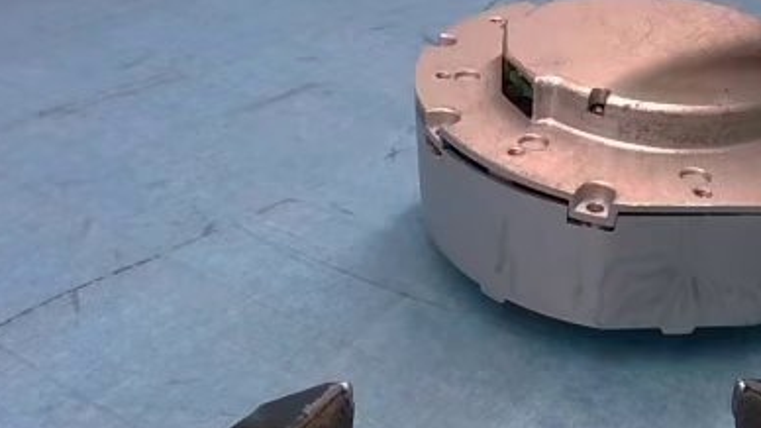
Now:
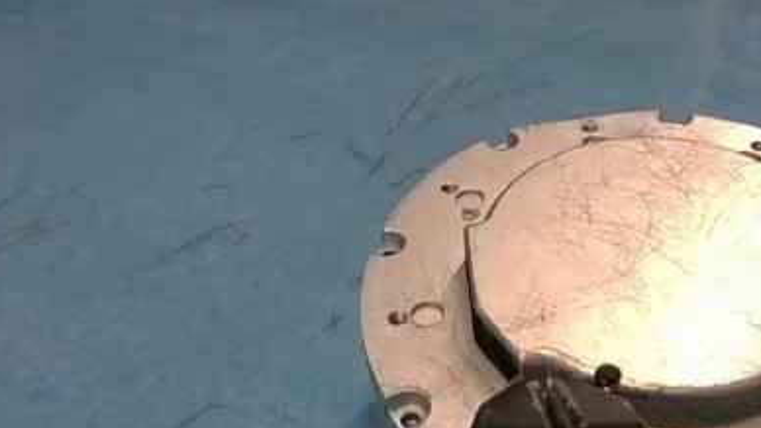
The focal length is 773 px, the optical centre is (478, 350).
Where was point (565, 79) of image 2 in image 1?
out of view
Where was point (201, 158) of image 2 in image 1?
[297, 39]
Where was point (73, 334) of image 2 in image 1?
[184, 148]
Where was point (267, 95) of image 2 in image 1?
out of view
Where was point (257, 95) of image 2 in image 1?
out of view
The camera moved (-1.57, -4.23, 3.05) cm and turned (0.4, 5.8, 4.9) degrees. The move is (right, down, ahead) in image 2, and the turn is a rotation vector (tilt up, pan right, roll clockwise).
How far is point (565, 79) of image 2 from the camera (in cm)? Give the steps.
Match in image 1: out of view, so can't triangulate
Depth by eye: about 27.5 cm
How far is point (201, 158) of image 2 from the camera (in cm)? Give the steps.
Match in image 1: (297, 39)
Lens distortion: small
Corrected for the turn = (297, 39) rotated by (-0.4, -5.8, -4.9) degrees = (186, 56)
Shift in y = 56 - 158 = -102 px
Pixels from centre = 56 - 350 = -294 px
Depth = (focal length * move down - pixels from centre * move ahead) / shift = (773 * (-4.23) - (-294) * 3.05) / (-102) = (-3269.79 - (-896.7)) / (-102) = -2373.09 / (-102) = 23.3 cm
